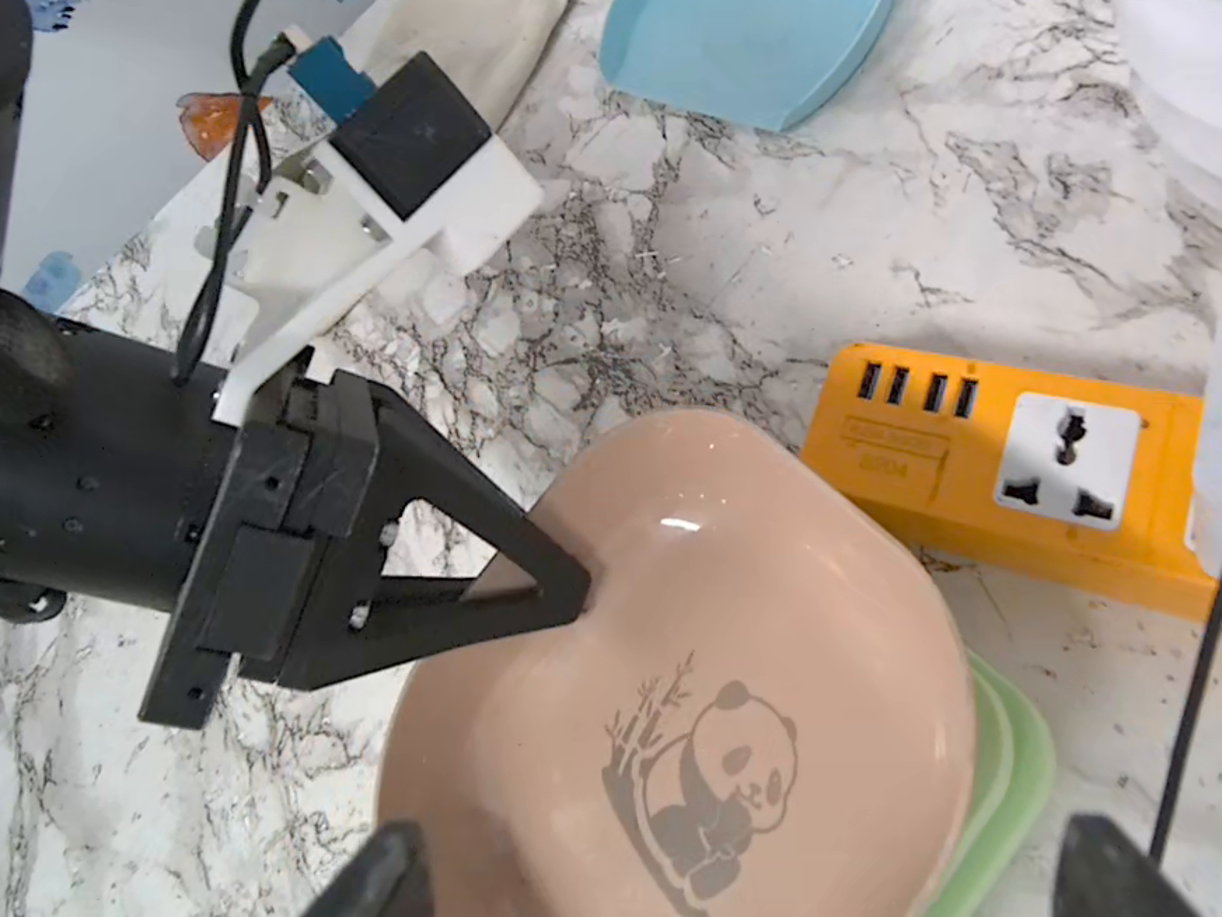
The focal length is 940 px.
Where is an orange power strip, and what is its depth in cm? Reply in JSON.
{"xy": [908, 428], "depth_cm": 28.5}
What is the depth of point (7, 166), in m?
0.152
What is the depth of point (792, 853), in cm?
22.6
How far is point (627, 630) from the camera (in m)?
0.259
